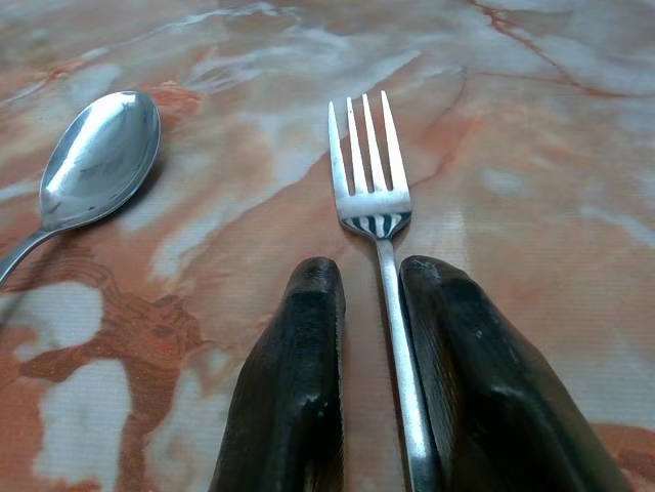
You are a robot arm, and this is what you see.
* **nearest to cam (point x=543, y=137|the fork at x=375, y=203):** the fork at x=375, y=203
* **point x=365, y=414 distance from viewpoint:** 86mm
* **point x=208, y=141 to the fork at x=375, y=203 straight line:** 75mm
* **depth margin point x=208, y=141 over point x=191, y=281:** 44mm
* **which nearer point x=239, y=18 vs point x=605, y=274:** point x=605, y=274
